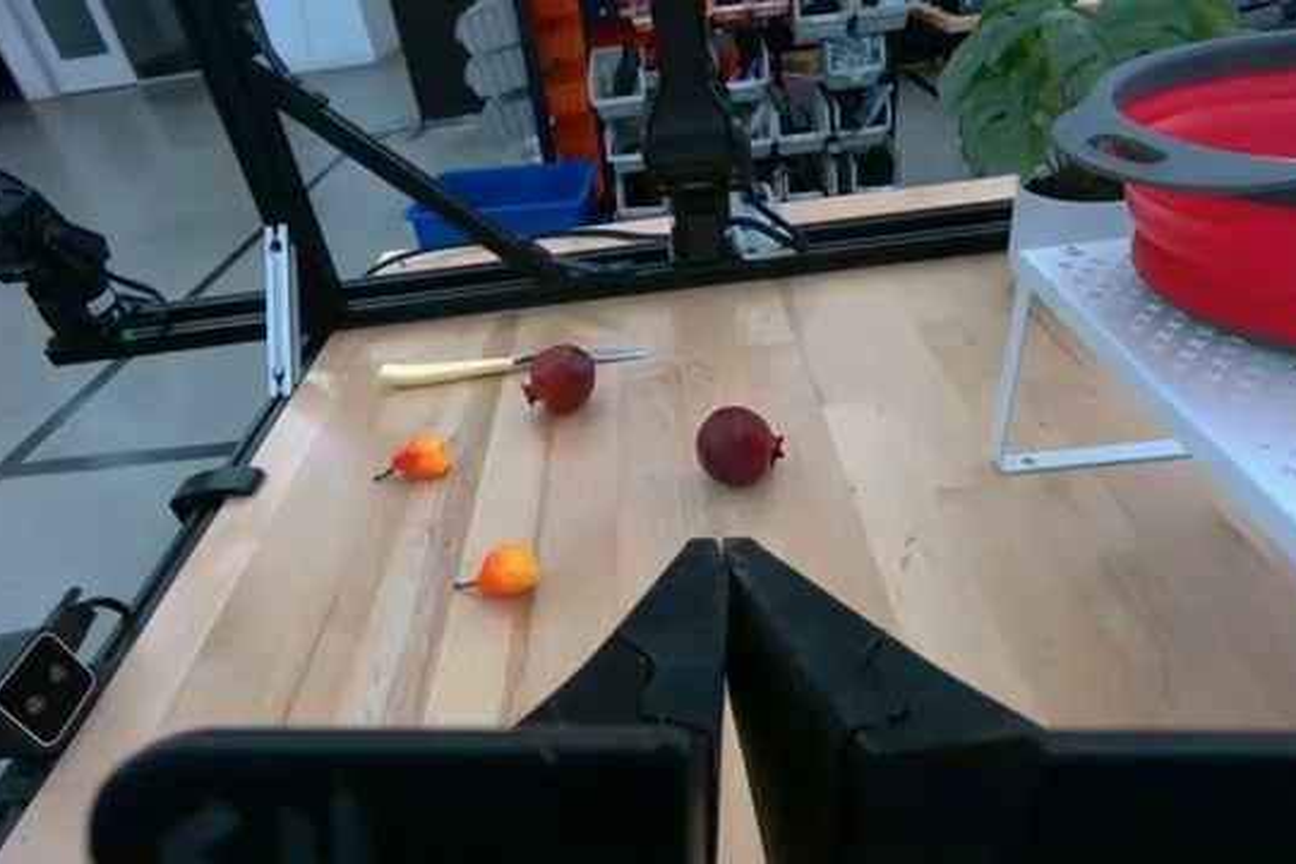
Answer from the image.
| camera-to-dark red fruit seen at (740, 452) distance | 463 millimetres. |
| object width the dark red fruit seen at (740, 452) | 46 millimetres. |
